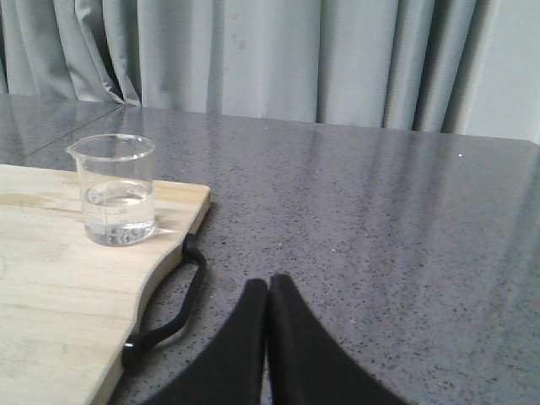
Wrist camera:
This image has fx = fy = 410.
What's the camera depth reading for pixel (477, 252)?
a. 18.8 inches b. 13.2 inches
b
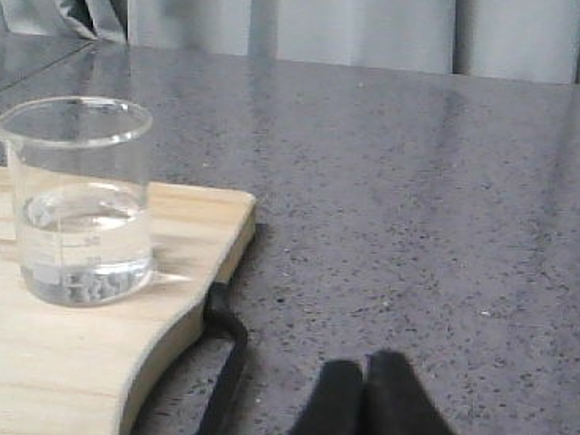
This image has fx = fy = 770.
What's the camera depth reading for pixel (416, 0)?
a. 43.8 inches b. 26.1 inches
b
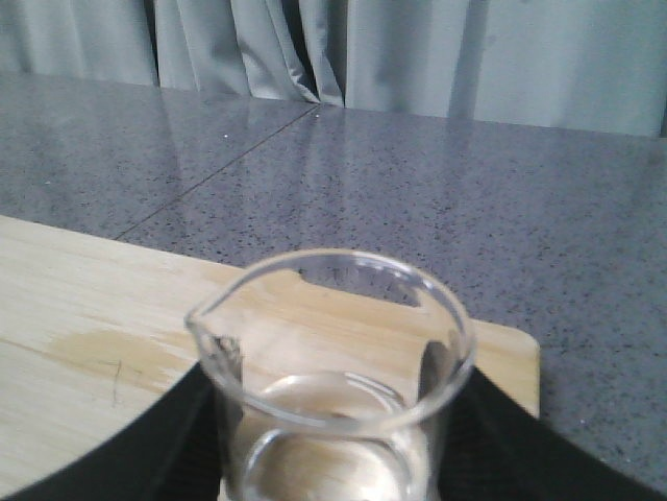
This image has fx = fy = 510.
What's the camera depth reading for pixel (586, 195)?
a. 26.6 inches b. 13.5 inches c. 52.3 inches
b
